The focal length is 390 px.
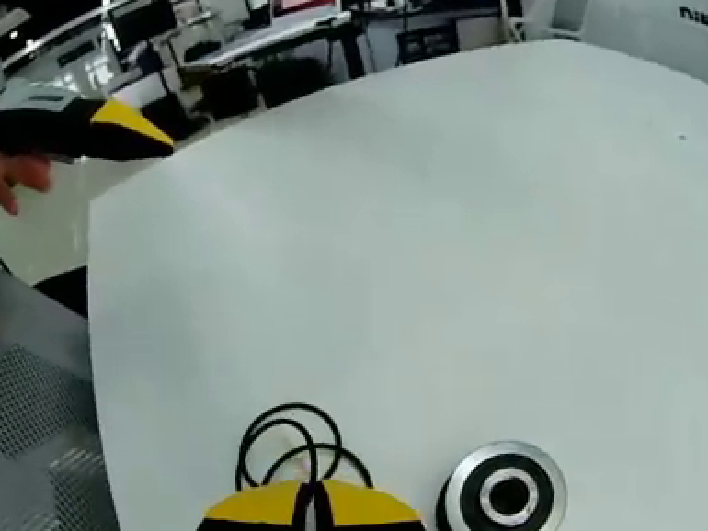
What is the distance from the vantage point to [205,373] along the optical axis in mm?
183

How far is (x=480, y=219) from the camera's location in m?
0.245

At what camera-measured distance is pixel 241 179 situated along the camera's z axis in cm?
36.2

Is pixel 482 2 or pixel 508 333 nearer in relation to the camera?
pixel 508 333

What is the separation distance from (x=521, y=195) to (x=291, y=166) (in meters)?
0.211

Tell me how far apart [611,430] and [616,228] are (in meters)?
0.147

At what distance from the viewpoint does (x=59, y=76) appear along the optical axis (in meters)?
3.629

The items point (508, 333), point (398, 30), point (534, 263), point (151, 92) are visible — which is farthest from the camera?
point (151, 92)

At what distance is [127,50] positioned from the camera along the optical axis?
281.0cm

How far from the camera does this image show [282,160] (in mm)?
377

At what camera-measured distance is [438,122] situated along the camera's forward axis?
0.392 m

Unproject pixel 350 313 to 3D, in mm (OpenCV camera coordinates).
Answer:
(-2, 25, 199)

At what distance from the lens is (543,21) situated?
180.1 centimetres

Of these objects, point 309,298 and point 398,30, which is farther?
point 398,30

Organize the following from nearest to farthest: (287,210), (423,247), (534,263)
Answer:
(534,263) < (423,247) < (287,210)

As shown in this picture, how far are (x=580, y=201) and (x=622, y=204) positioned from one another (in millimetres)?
36

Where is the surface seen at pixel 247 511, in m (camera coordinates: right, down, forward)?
(-0.025, 0.060, 0.079)

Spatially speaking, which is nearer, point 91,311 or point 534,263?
point 534,263

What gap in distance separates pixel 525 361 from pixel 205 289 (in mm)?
191

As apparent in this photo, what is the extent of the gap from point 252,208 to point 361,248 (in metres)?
0.117

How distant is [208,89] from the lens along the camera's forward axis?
3.260 meters

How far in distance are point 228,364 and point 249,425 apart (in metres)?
0.039

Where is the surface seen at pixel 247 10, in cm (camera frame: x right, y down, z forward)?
(-137.4, -363.1, 446.5)
